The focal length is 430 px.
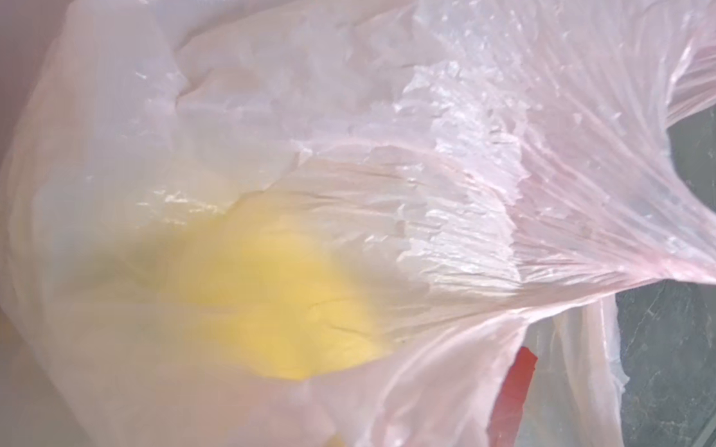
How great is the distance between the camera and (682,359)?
0.447m

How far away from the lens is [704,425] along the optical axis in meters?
0.442

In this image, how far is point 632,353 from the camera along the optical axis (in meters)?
0.407

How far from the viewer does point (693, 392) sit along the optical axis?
44.4 centimetres

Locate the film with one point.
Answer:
[326,125]

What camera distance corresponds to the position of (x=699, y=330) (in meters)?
0.477
